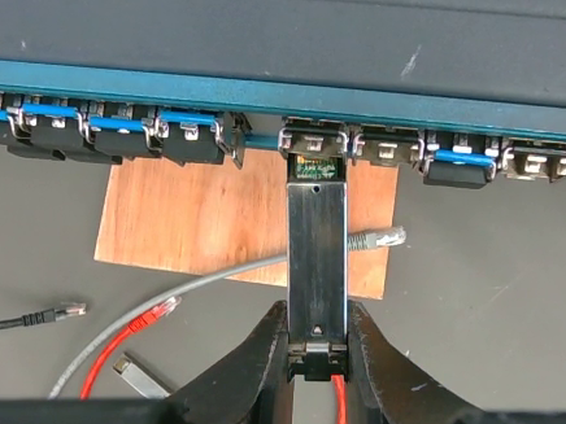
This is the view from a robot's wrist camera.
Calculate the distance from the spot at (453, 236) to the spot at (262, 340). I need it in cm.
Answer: 30 centimetres.
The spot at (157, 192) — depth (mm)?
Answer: 401 millimetres.
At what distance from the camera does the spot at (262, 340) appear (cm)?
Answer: 11 centimetres.
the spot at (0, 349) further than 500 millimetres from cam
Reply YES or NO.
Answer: NO.
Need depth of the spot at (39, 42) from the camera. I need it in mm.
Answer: 101 millimetres.
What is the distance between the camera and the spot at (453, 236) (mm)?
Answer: 380 millimetres.
